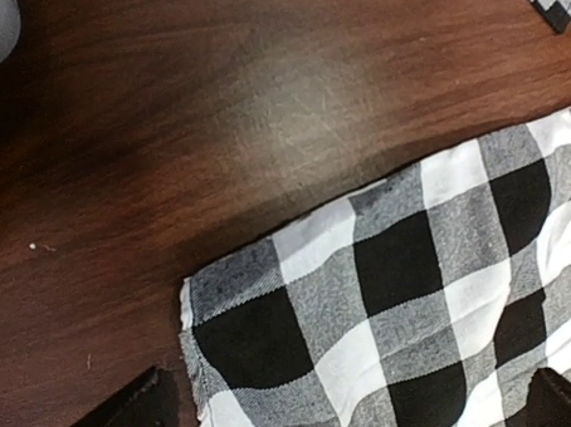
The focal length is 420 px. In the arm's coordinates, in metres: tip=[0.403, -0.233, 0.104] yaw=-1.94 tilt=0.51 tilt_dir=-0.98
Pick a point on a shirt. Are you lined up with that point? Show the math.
Shirt: pixel (463, 280)
Spot straight below the gripper: (297, 311)
Gap right in the image ~ 0.084 m
Gap up in the image ~ 0.002 m
Image right, in the arm's axes = (cos(yaw), sin(yaw)) = (cos(-1.94), sin(-1.94)) = (-0.361, -0.933)
Image up, in the arm's axes = (-sin(yaw), cos(yaw)) = (0.933, -0.361)
Move = gap right * image right + gap up * image up = 0.084 * (-0.361, -0.933) + 0.002 * (0.933, -0.361) = (-0.028, -0.079) m
New position = tip + move = (0.403, -0.233) + (-0.028, -0.079) = (0.375, -0.312) m
Distance to move = sqrt((-0.028)**2 + (-0.079)**2) = 0.084 m
Lined up (within 0.02 m)? 0.084 >= 0.02, so no
